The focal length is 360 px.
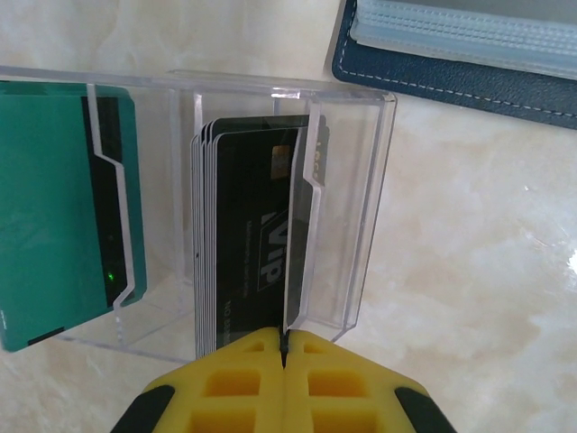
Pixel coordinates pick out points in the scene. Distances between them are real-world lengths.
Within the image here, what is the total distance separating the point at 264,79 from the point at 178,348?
6.38 inches

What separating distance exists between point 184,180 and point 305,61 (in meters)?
0.079

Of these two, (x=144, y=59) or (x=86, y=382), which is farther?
(x=86, y=382)

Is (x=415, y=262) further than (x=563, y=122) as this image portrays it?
Yes

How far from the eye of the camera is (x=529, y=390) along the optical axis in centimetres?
14.6

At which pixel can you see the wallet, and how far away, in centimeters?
(433,79), 11.5 centimeters

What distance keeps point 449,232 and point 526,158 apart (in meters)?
0.036

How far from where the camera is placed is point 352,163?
0.141 meters

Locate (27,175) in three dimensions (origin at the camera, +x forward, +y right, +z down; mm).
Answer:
(112, -82, -14)

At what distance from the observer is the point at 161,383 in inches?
2.54

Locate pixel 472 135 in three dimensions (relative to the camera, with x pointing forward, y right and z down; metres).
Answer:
(0.123, 0.067, -0.029)

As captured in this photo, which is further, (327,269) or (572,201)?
(327,269)

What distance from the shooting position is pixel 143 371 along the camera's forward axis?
0.235m

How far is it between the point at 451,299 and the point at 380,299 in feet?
0.093

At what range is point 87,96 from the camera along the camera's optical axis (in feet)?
0.389

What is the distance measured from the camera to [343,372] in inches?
2.79

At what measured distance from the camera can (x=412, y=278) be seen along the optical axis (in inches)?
5.84

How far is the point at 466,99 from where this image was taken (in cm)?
11.5
